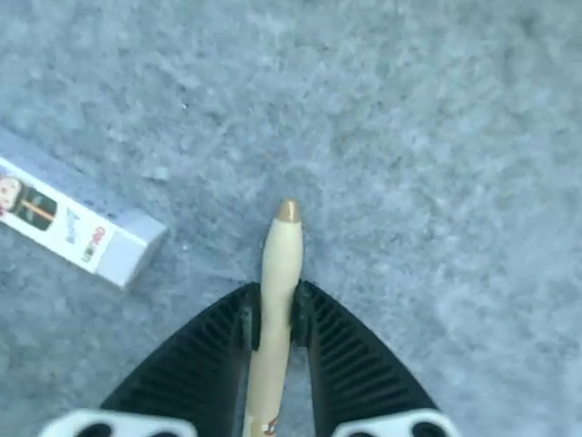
If you measured straight from pixel x=459, y=81 to pixel x=167, y=52 with a ruler, what would you get? No need to be exact.
Answer: 7 cm.
What's the camera's distance to pixel x=25, y=42? No need to be exact.
Answer: 11 cm.
how far away is pixel x=42, y=201 from the camera in this shot
No need to be exact.
Answer: 10 cm.
